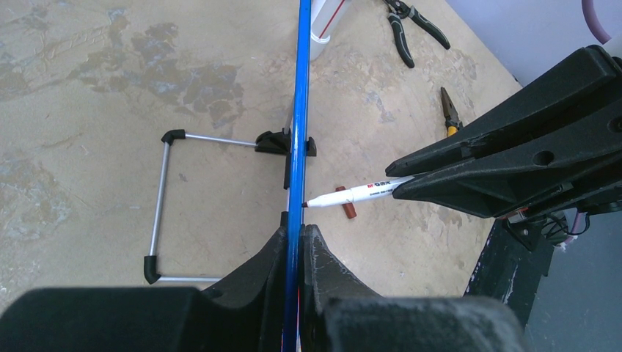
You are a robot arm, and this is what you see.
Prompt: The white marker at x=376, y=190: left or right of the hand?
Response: Right

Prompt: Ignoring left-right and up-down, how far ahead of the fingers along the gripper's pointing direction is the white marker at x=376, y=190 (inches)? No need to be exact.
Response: Approx. 2 in

